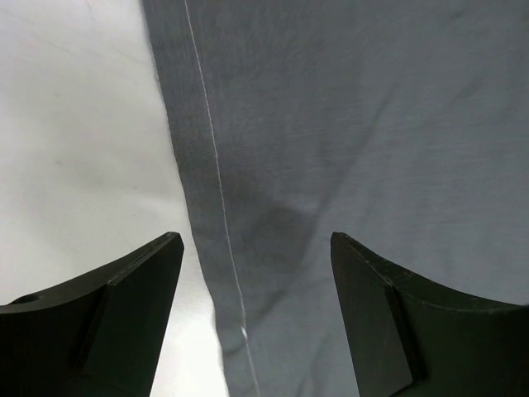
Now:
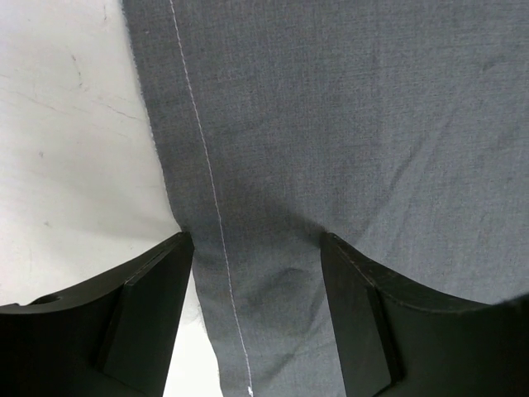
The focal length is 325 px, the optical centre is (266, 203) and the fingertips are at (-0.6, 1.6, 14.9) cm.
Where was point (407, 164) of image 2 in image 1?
[385, 106]
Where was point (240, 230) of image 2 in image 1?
[234, 170]
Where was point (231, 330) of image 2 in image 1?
[226, 269]
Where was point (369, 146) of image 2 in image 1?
[349, 89]
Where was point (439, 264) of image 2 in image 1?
[420, 208]
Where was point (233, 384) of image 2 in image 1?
[228, 324]
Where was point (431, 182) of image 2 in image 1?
[407, 125]
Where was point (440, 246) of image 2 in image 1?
[418, 188]
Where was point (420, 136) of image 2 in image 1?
[394, 81]
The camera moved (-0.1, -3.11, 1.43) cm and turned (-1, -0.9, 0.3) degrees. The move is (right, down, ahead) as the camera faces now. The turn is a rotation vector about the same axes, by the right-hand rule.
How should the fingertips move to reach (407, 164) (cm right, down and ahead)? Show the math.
Match in image 1: (385, 106)
Lens distortion: small
With the camera's turn undone = (385, 106) rotated by (1, 0.9, -0.3) degrees = (391, 99)
Shift in y = 99 − 164 = -65 px
Pixels from centre = 99 − 203 = -104 px
Depth = (focal length × move down − pixels from centre × move ahead) ÷ shift = (325 × (-3.11) − (-104) × 1.43) ÷ (-65) = (-1010.75 − (-148.72)) ÷ (-65) = -862.03 ÷ (-65) = 13.3 cm
Right of the camera = (x − centre x) × depth ÷ focal length = (407 − 266) × 13.3 ÷ 325 = 5.8 cm
Down from the camera = (y − centre y) × depth ÷ focal length = (164 − 203) × 13.3 ÷ 325 = -1.6 cm
Offset = (right, down, depth) − fingertips = (5.8, -1.6, 13.3) − (-0.6, 1.6, 14.9) = (6.4, -3.2, -1.6) cm
Between the fingers? no
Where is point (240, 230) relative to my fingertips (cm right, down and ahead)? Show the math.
Match in image 1: (234, 170)
Lens distortion: small
With the camera's turn undone = (234, 170) rotated by (1, 0.9, -0.3) degrees = (239, 164)
Shift in y = 164 − 230 = -66 px
Pixels from centre = 164 − 203 = -39 px
Depth = (focal length × move down − pixels from centre × move ahead) ÷ shift = (325 × (-3.11) − (-39) × 1.43) ÷ (-66) = (-1010.75 − (-55.77)) ÷ (-66) = -954.98 ÷ (-66) = 14.5 cm
Right of the camera = (x − centre x) × depth ÷ focal length = (240 − 266) × 14.5 ÷ 325 = -1.2 cm
Down from the camera = (y − centre y) × depth ÷ focal length = (230 − 203) × 14.5 ÷ 325 = 1.2 cm
Offset = (right, down, depth) − fingertips = (-1.2, 1.2, 14.5) − (-0.6, 1.6, 14.9) = (-0.6, -0.4, -0.4) cm
Between the fingers? yes
